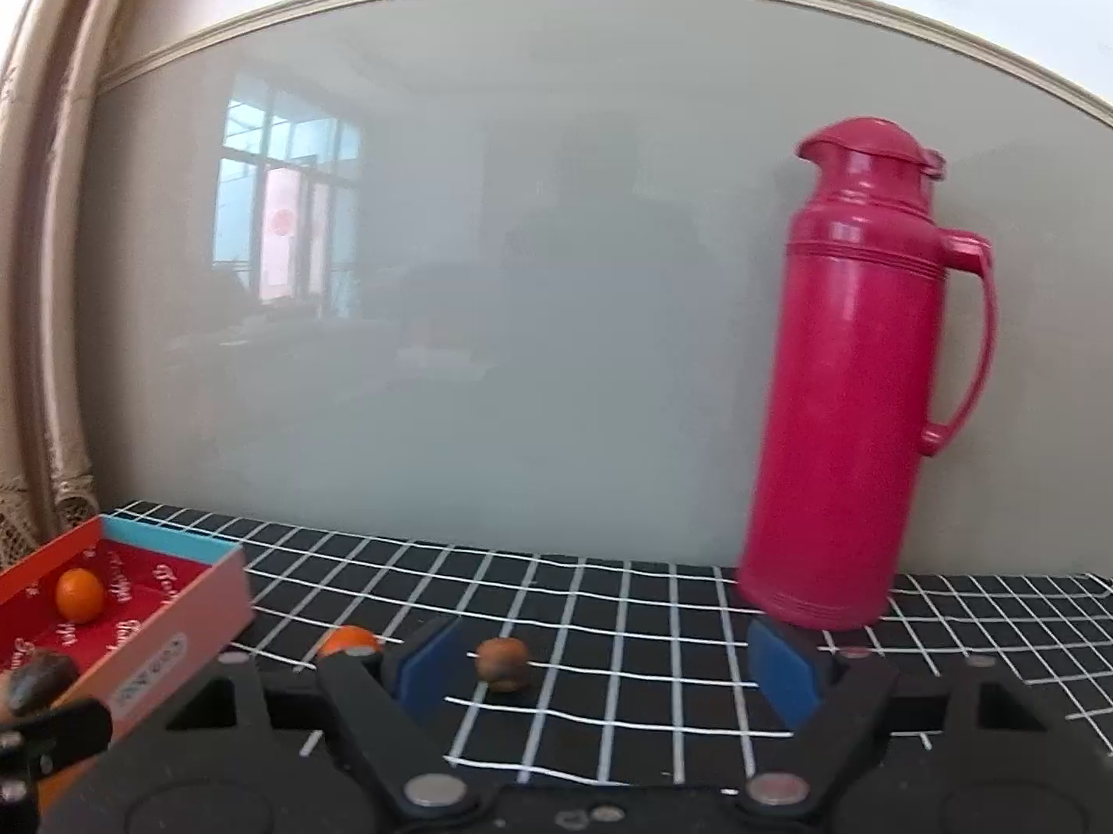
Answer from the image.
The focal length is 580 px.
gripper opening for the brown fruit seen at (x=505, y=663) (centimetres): 3.1
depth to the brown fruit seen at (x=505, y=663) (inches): 12.5
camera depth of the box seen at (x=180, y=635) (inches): 10.2
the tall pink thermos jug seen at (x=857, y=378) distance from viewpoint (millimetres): 365
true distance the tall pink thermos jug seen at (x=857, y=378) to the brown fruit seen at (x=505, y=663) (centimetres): 29.1
